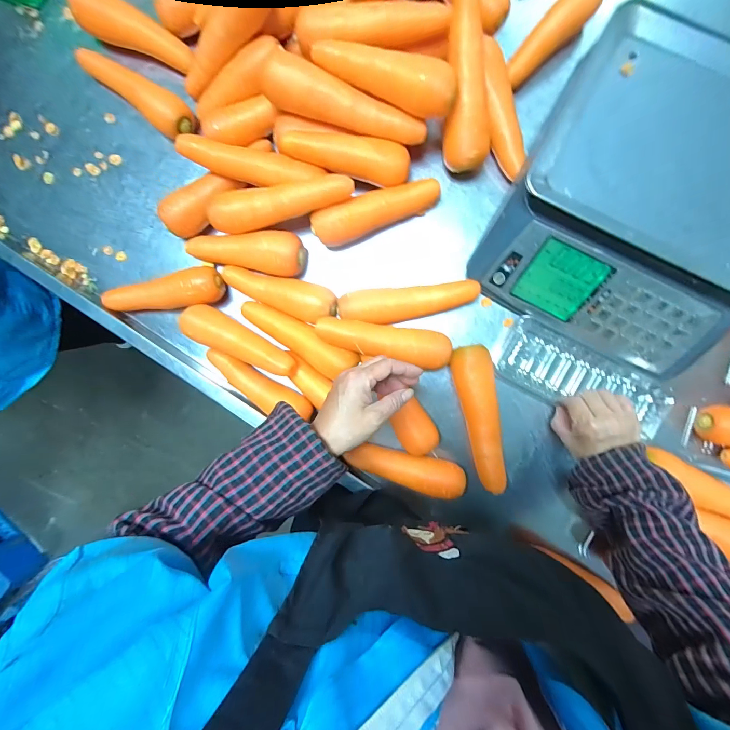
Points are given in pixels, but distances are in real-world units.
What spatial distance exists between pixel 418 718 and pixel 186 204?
0.590 m

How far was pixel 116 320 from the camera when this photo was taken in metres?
0.536

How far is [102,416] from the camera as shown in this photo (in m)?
1.599

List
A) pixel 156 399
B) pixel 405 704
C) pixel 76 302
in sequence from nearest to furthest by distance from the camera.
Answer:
pixel 405 704 → pixel 76 302 → pixel 156 399

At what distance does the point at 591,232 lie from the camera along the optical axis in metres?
0.420

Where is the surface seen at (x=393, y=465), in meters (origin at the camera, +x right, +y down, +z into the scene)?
(0.041, 0.145, 0.502)

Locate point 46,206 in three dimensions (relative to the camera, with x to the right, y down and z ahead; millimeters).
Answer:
(-530, -264, 581)

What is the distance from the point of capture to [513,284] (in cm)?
48.4

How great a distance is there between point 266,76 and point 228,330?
1.057 feet

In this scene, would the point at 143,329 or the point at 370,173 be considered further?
the point at 143,329

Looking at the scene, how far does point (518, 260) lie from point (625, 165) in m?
0.149

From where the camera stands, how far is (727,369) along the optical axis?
0.492 m

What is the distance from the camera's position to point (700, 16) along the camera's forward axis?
1.706 ft

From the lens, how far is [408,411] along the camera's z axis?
19.26 inches

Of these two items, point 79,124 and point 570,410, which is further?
point 79,124

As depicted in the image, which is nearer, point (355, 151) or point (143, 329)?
point (355, 151)

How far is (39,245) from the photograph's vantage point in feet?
1.900

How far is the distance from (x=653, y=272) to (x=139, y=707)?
573 millimetres

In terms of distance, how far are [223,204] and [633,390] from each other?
0.634 meters

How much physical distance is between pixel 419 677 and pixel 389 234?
562mm

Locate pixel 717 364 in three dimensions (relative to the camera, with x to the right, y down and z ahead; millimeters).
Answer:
(499, -1, 494)

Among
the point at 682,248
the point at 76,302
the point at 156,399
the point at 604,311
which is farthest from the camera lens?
the point at 156,399

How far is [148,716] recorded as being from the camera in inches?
5.25
